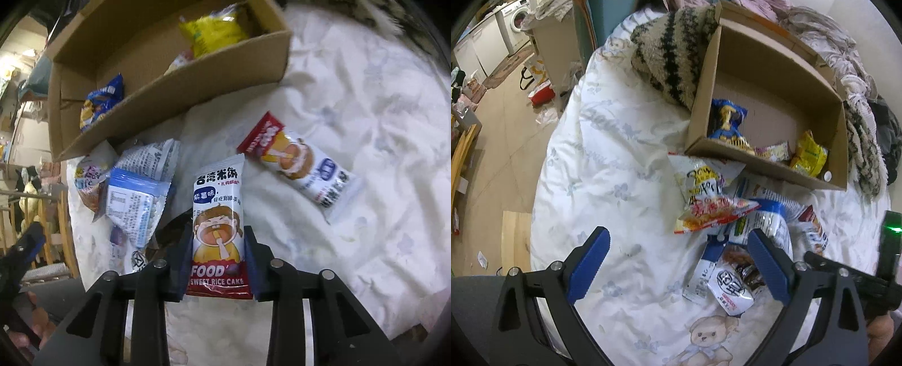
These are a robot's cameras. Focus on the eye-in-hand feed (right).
Which of the yellow-and-red chip bag located at (x=705, y=197) and the striped fuzzy blanket located at (x=673, y=56) is at the front, depth-wise? Return JSON. Answer: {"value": "yellow-and-red chip bag"}
How far off is the striped fuzzy blanket located at (x=673, y=56) from the yellow-and-red chip bag located at (x=705, y=197) in m? No need to be exact. Return JSON. Answer: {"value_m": 0.23}
Please verify whether the lens is less than 0.12 metres from the surface at (x=704, y=205). Return JSON. Answer: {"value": false}
What's the difference between how far the surface at (x=578, y=146) is and how far the surface at (x=671, y=327) is from the camera in m? No need to be exact. Return JSON. Answer: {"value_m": 0.07}
Quick sanity check: the surface at (x=813, y=210) more than 0.4 metres out from the camera? Return JSON. Answer: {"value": false}
